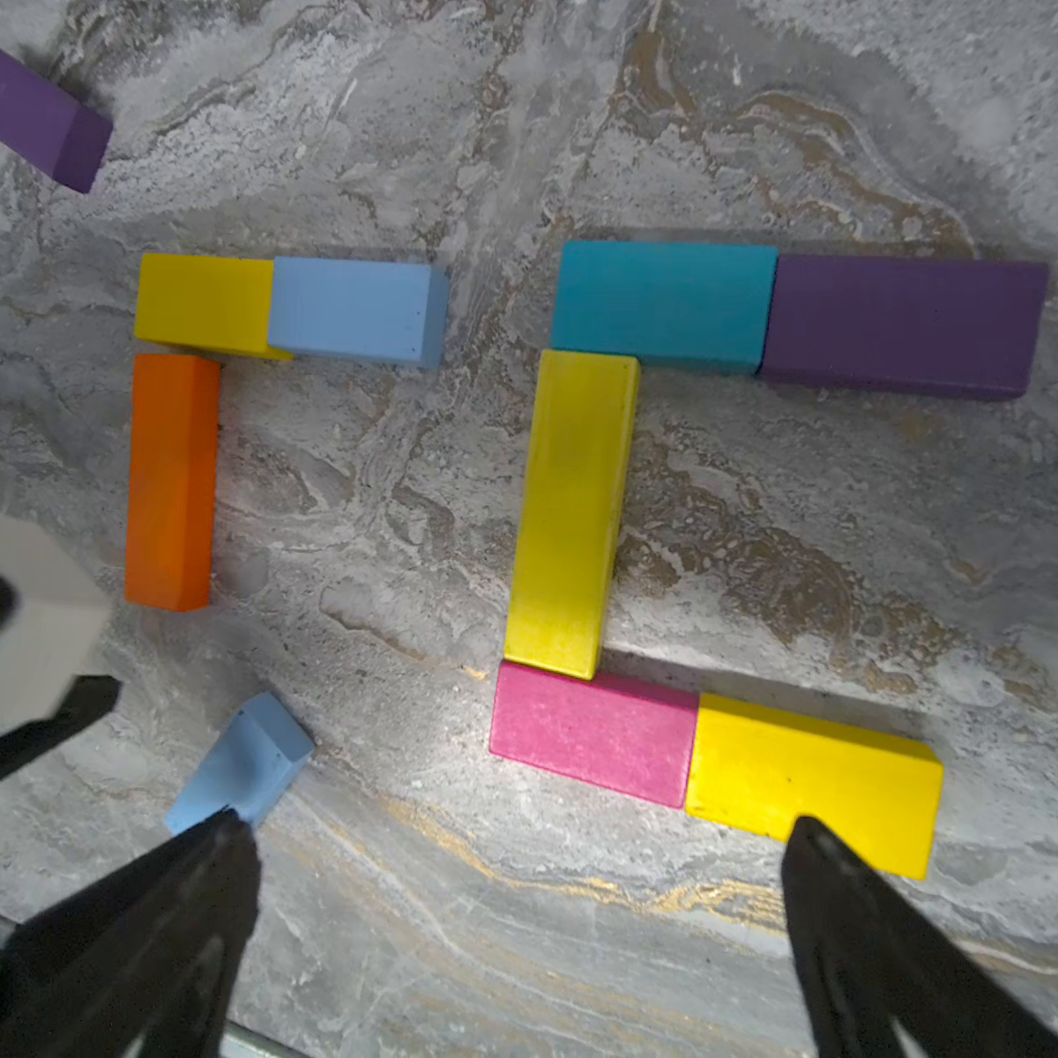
Q: Which of the yellow block at (584,387) or the orange block at (174,398) is the shorter distance from the camera? Tell me briefly.
A: That's the yellow block.
Q: How wide does the hand have to open to take the yellow block at (584,387)? (Unit: centimetres) Round it. Tell me briefly.
A: The yellow block at (584,387): about 3 centimetres.
Q: Next, the distance between the light blue block at (249,765) and the yellow block at (584,387). (Unit: centimetres) Round it. Tell me briefly.
A: About 17 centimetres apart.
Q: width of the orange block at (174,398)? (Unit: centimetres) Round it. Tell me briefly.
A: About 3 centimetres.
